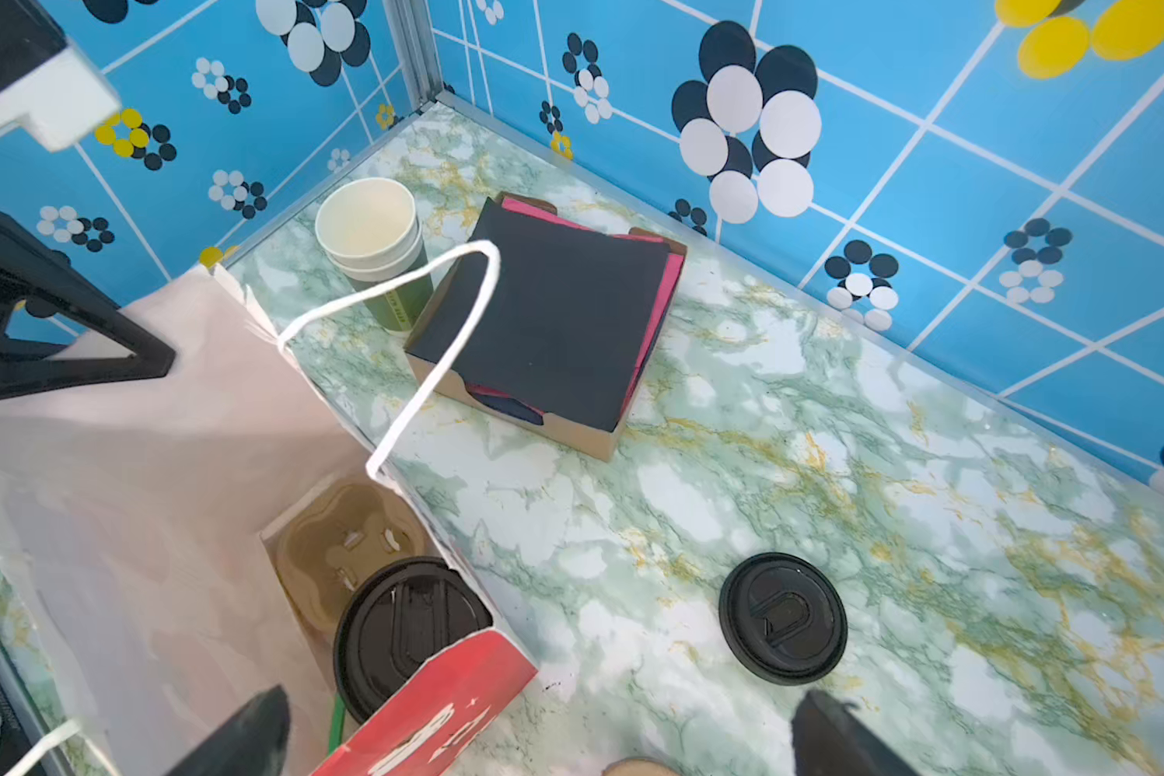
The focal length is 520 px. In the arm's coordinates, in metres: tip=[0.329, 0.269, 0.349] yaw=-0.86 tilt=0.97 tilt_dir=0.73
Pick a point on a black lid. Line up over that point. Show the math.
Black lid: pixel (783, 618)
Spot straight below the gripper: (539, 733)
Gap right in the image ≈ 0.182 m
Gap up in the image ≈ 0.070 m
Image right, in the arm's axes = (cos(yaw), sin(yaw)) = (cos(-0.86), sin(-0.86)) = (0.652, -0.758)
Image up, in the arm's axes = (-sin(yaw), cos(yaw)) = (0.758, 0.652)
Move = gap right · image right + gap up · image up = 0.182 · (0.652, -0.758) + 0.070 · (0.758, 0.652) = (0.172, -0.092) m
Goal = tip + move = (0.329, 0.269) + (0.172, -0.092) = (0.501, 0.177) m
Distance to move = √(0.172² + (-0.092)²) = 0.195 m
Lined up before the move (within 0.02 m)? 0.195 ≥ 0.02, so no
